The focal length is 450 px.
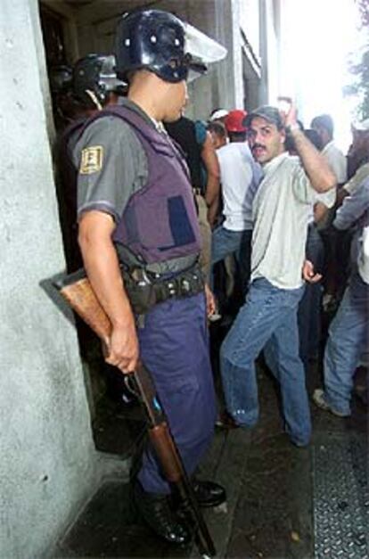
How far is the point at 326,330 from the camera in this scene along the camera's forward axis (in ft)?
13.6

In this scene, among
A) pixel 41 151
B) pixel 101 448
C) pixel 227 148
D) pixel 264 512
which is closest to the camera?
pixel 41 151

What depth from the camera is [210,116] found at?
529cm

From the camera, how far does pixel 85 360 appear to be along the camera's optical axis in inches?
117

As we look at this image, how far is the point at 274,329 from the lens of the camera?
2.42 m

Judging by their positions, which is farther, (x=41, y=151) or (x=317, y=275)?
(x=317, y=275)

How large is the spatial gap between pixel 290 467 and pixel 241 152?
2.37 meters

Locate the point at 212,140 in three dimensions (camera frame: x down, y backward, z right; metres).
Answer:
(-1.17, -3.79, 0.24)

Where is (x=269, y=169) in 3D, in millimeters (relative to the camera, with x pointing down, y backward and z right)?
(-585, -2398, 454)

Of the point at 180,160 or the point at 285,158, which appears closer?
the point at 180,160

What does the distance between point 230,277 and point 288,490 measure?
224 cm

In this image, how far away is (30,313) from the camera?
1760mm

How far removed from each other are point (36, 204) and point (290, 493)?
6.00 ft

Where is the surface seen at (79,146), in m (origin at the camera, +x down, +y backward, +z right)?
(-0.48, -1.63, -0.38)

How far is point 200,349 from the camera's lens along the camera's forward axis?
75.6 inches

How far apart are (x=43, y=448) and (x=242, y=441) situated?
126 cm

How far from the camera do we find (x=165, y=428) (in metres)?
1.80

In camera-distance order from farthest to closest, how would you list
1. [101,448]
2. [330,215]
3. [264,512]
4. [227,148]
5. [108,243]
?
[330,215] → [227,148] → [101,448] → [264,512] → [108,243]

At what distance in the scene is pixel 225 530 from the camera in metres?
2.06

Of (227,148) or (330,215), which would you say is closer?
(227,148)

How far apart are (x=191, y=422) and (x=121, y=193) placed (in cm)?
100

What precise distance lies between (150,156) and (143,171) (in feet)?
0.23

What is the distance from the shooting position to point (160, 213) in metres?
1.70
